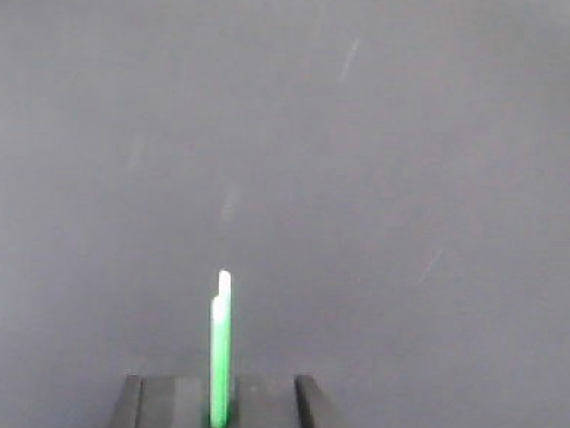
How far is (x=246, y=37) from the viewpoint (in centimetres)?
38.6

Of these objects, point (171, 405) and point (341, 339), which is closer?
point (171, 405)

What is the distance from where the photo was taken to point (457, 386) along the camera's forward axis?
0.837ft

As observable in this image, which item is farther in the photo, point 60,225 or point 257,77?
point 257,77

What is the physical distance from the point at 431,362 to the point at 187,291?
9.2cm

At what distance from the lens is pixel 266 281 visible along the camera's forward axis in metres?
0.281

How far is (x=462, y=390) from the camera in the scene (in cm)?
25.4

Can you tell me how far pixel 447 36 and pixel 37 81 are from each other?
0.695 feet

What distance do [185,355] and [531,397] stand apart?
11.9 centimetres

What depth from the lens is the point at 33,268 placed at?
0.912ft

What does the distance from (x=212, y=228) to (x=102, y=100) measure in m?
0.098

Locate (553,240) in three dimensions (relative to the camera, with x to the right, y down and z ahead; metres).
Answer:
(0.106, 0.011, 0.303)

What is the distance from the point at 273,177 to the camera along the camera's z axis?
1.048ft

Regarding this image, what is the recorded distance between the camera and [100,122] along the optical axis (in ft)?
1.105

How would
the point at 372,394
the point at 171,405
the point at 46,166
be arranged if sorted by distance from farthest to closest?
the point at 46,166
the point at 372,394
the point at 171,405

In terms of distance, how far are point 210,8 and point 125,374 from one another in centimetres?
22.9

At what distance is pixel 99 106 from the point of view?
344 millimetres

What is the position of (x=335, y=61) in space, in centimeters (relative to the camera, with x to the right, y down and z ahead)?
(2.5, -7.8, 37.7)

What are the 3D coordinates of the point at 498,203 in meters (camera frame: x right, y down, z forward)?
(0.088, -0.004, 0.315)

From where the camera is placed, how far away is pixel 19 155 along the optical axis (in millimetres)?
320

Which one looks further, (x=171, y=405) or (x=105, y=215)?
(x=105, y=215)

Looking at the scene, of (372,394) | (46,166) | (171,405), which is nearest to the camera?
(171,405)

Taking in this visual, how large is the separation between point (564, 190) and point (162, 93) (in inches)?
7.33
